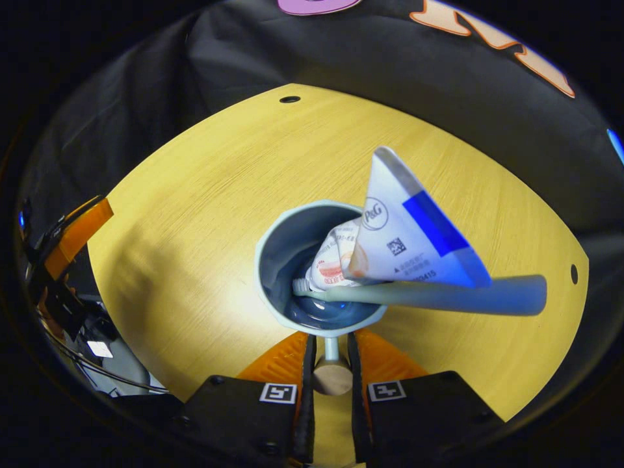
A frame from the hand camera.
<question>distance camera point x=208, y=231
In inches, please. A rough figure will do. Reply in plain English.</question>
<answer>Looks like 10 inches.</answer>
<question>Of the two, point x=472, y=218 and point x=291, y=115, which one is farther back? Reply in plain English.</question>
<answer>Point x=291, y=115 is farther.</answer>
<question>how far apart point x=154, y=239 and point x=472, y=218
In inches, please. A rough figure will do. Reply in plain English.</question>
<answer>The distance is about 20 inches.</answer>
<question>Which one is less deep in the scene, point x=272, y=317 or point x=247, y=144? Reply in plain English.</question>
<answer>The closer one is point x=272, y=317.</answer>
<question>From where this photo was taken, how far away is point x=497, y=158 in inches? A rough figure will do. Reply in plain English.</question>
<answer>The camera is 13 inches from point x=497, y=158.</answer>
